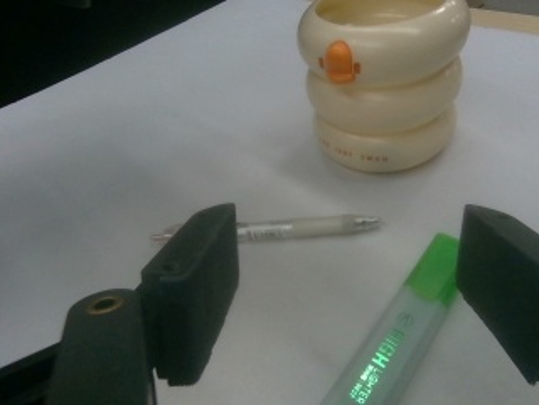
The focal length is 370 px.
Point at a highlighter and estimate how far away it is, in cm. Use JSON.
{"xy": [396, 338], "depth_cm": 16.4}
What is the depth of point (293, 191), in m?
0.26
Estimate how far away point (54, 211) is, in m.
0.28
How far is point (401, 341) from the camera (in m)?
0.16
